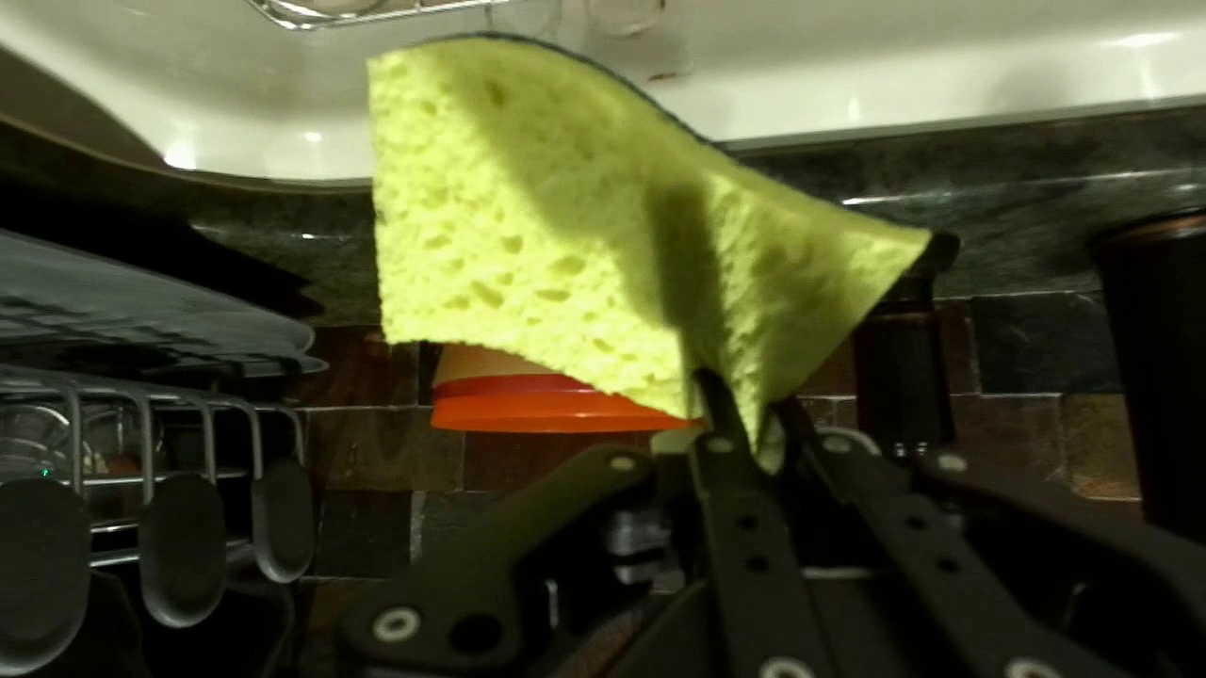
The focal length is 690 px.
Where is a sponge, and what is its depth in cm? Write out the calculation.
Location: (592, 250)
Edge pixels: (588, 383), (659, 108)
Size in the image = sqrt((659 - 588)**2 + (383 - 108)**2) = 284 px
Physical size ~ 6.7 cm
Depth = focal length * physical size / size in the image = 690 * 6.7 / 284 = 16.3 cm
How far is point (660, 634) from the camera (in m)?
0.09
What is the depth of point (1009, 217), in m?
0.23
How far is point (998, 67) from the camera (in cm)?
20.6
